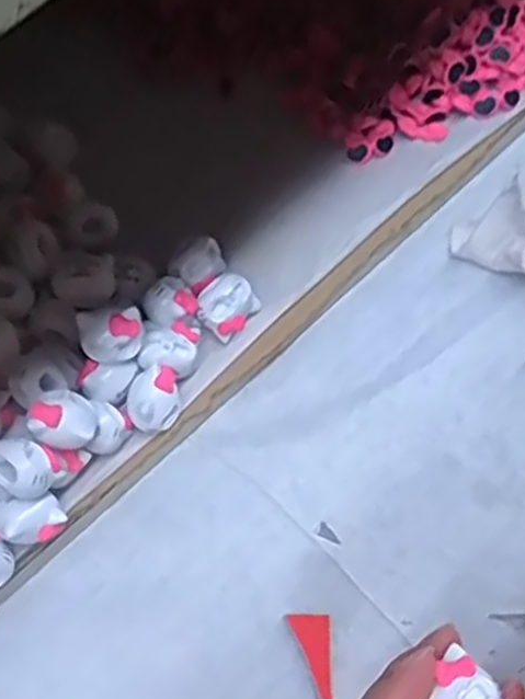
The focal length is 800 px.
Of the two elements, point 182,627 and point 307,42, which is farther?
point 307,42

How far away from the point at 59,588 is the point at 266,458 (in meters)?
0.10

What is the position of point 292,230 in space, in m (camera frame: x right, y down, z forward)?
(0.013, -0.054, 0.391)

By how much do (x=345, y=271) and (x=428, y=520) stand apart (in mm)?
116

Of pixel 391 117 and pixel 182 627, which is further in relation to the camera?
pixel 391 117

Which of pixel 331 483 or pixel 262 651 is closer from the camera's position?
pixel 262 651

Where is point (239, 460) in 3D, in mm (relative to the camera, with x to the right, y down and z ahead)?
(-10, 48, 339)

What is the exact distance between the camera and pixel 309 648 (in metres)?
0.30

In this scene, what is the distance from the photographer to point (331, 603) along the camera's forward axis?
30.7 cm

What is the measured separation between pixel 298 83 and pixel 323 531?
0.739 feet

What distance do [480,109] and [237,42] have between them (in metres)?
0.12

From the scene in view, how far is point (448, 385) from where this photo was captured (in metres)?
0.36

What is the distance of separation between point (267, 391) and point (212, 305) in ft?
0.15

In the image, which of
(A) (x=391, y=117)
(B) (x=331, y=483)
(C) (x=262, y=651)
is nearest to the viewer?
(C) (x=262, y=651)

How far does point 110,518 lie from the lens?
33.1 cm

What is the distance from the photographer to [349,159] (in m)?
0.40

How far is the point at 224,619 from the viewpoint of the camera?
30.6 centimetres

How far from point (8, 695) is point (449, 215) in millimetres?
298

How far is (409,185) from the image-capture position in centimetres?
39.0

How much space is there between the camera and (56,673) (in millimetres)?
296

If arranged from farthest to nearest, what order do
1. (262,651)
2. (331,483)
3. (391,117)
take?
(391,117) → (331,483) → (262,651)

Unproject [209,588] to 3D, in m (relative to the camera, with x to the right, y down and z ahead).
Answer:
(-0.021, 0.097, 0.312)

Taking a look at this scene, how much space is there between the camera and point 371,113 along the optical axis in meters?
0.41
